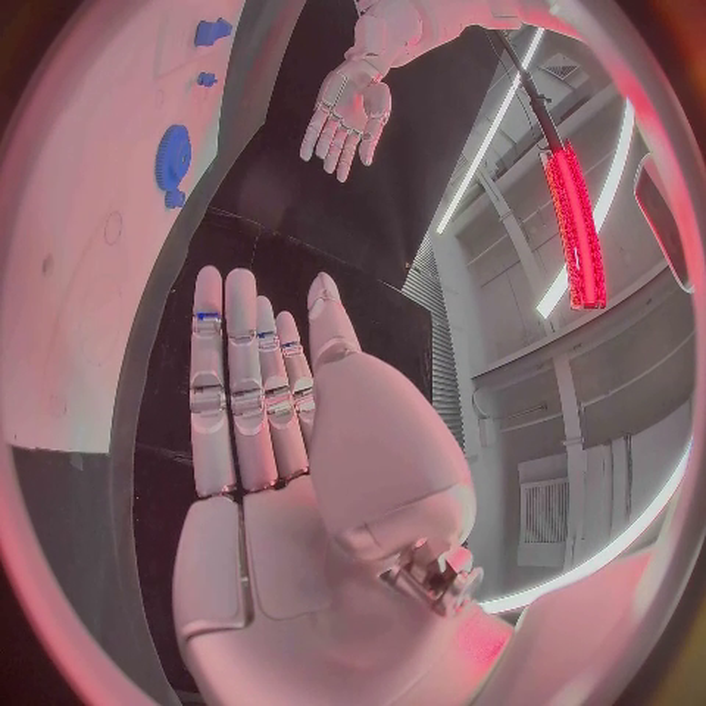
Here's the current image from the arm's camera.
Looking through the camera, the point at (459, 269) is about 2.24 meters away.
In this image, the depth of the point at (493, 225) is roughly 1.87 meters.
When the point at (193, 214) and the point at (453, 225) are compared by distance to the camera, the closer is the point at (193, 214).
Along the camera's viewing axis, the point at (484, 180) is 1.66 meters out.
The actual distance between the point at (484, 180) and the point at (453, 225) is close to 0.82 meters.
The camera sees the point at (468, 302) at a depth of 2.11 meters.
